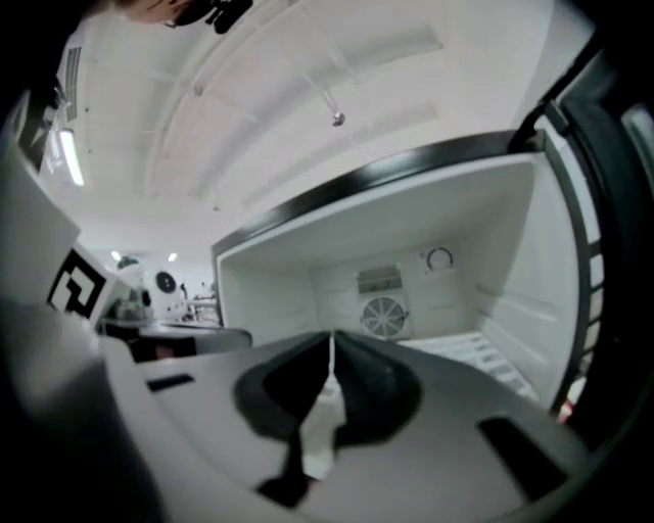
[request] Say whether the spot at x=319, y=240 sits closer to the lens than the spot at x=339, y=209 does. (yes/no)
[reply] no
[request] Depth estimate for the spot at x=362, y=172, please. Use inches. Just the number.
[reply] 4.0
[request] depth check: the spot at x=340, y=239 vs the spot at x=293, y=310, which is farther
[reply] spot at x=293, y=310
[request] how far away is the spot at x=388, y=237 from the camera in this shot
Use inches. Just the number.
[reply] 8.1
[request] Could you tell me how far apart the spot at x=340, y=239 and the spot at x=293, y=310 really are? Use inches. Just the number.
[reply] 8.1
